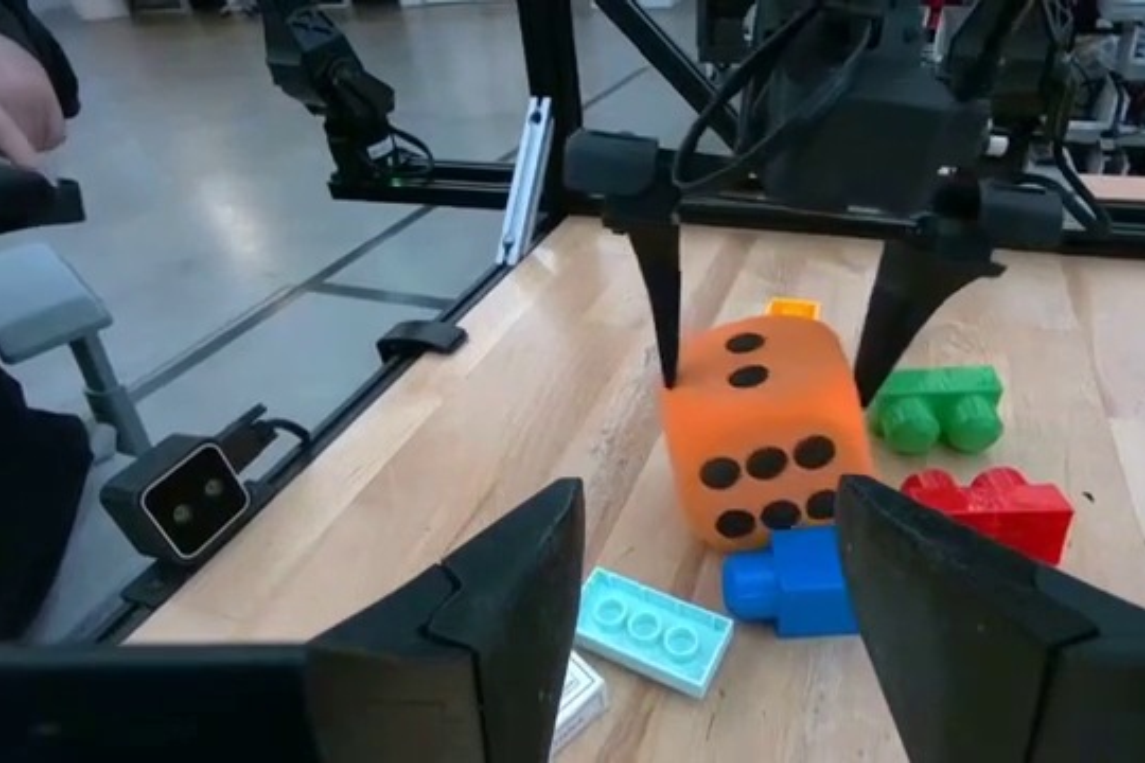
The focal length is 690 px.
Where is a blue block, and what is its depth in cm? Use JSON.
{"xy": [645, 628], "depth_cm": 27.4}
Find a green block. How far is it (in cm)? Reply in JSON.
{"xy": [931, 403], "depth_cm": 35.3}
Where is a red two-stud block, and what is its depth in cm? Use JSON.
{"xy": [1012, 509], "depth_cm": 28.3}
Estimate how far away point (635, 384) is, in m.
0.429
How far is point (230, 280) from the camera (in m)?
2.473
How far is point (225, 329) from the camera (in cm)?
217.2
